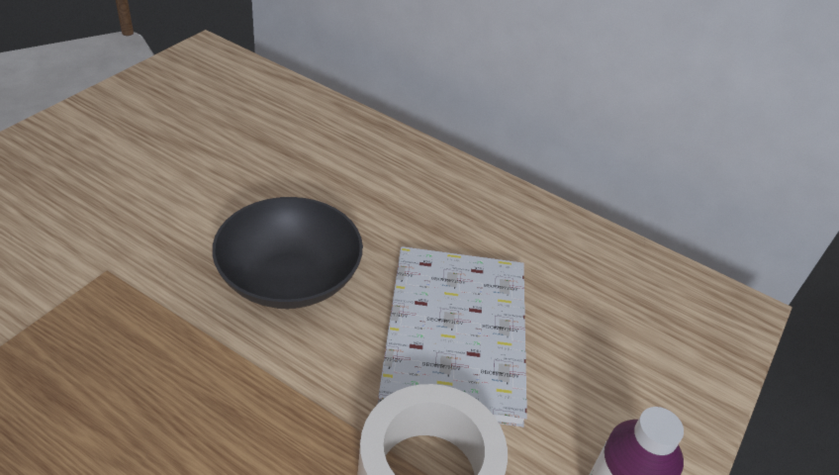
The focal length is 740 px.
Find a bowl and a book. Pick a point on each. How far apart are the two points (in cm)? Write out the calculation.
Bowl: at (287, 251), depth ≈ 74.7 cm
Book: at (459, 330), depth ≈ 68.4 cm
Difference across the image ≈ 18.3 cm
Depth difference = 74.7 - 68.4 = 6.3 cm
Total distance = √(difference across the image² + depth difference²) = √(18.3² + 6.3²) = 19.4 cm
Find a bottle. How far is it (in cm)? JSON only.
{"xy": [643, 446], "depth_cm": 51.1}
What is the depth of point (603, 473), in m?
0.54
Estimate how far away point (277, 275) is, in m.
0.72
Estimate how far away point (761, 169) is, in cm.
82.0
